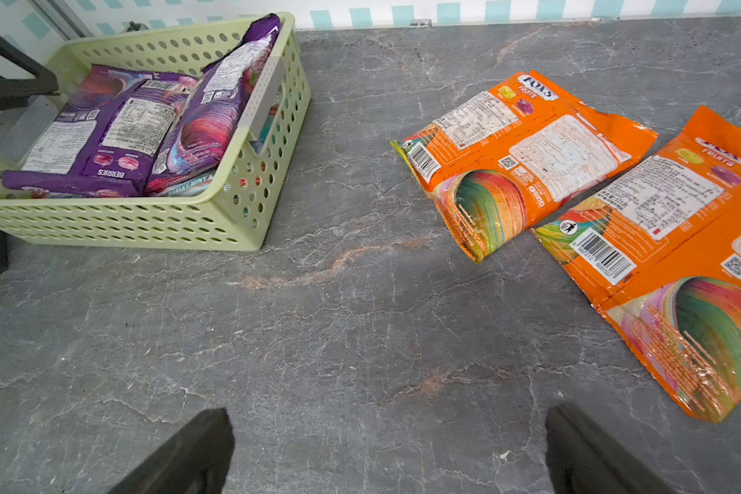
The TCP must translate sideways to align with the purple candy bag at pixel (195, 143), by 15.6 cm left.
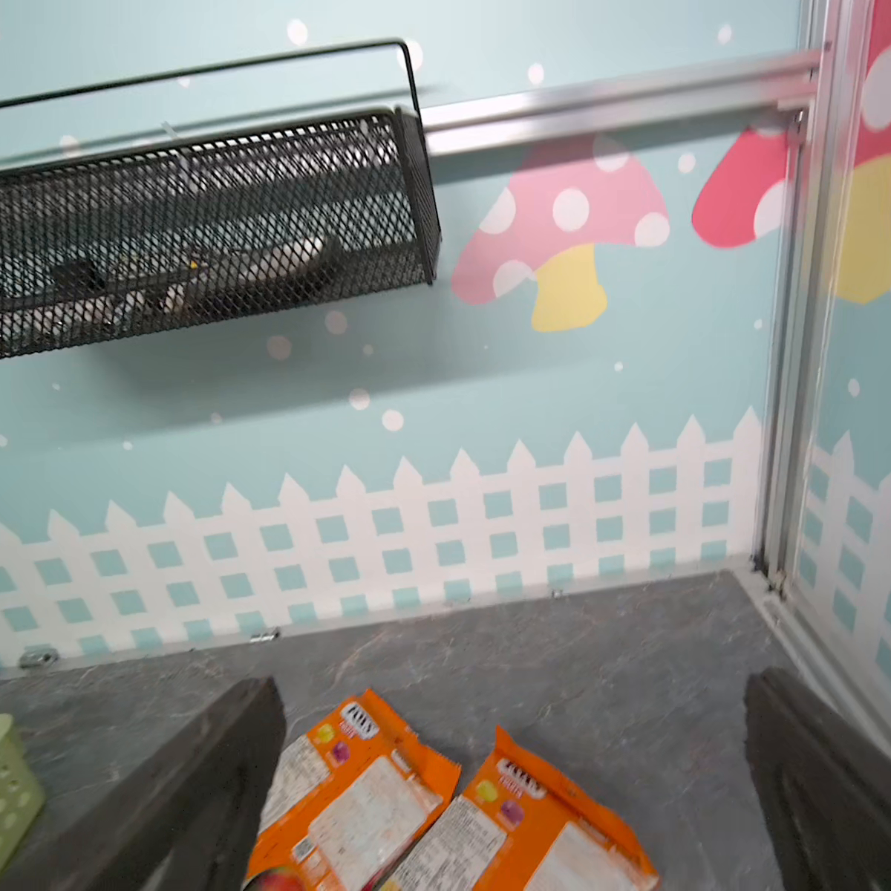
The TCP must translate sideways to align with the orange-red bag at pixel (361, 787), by 11.3 cm left.
